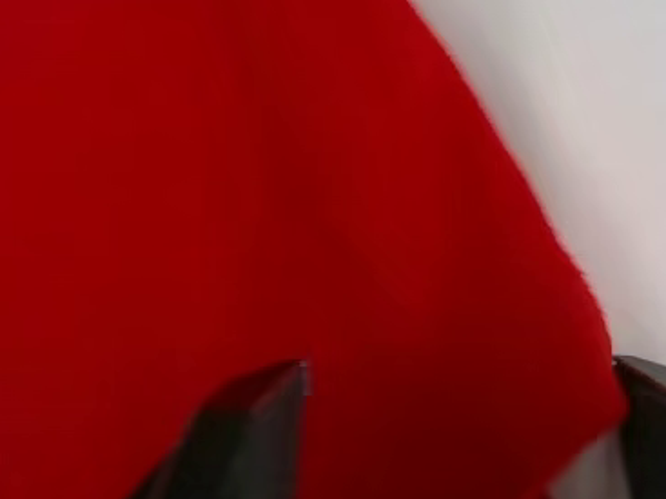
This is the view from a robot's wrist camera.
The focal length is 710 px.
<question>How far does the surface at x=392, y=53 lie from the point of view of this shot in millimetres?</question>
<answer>115</answer>
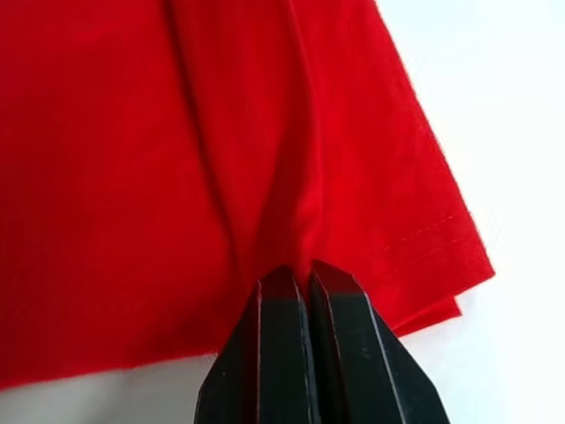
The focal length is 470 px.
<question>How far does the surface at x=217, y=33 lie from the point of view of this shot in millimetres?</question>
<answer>123</answer>
